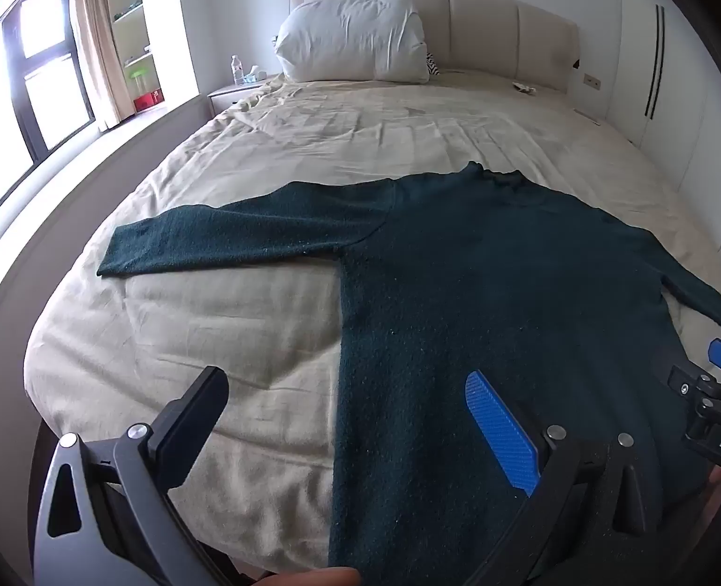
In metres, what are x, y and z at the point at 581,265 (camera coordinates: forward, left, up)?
(0.286, -0.280, 0.033)

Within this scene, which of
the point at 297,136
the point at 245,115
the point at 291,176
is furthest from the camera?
the point at 245,115

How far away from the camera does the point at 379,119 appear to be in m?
0.70

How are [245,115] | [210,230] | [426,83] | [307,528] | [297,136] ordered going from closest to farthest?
[307,528] < [210,230] < [297,136] < [245,115] < [426,83]

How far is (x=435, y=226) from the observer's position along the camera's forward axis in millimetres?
350

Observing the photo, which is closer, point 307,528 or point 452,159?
point 307,528

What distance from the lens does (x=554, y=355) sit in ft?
0.73

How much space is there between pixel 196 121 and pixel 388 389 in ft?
6.71

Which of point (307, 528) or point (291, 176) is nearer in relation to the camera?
point (307, 528)

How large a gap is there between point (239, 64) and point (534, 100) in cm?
182.2

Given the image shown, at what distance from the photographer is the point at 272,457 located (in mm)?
200

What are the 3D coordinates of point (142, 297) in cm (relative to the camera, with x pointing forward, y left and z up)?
(33.0, 31.3, -0.8)

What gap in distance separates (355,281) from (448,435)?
177mm

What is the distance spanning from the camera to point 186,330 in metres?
0.29

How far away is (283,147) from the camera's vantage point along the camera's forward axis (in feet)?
1.94

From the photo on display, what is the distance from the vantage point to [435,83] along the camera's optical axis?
3.519ft

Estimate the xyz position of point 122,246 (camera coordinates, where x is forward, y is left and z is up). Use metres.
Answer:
(0.396, 0.439, 0.084)

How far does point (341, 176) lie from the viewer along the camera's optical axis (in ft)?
1.65

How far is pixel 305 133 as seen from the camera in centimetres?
64.2

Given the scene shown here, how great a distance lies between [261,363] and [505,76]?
2124 millimetres

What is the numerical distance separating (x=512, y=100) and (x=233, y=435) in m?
1.57

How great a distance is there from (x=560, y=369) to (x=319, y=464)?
0.23 meters

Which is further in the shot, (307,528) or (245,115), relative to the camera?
(245,115)
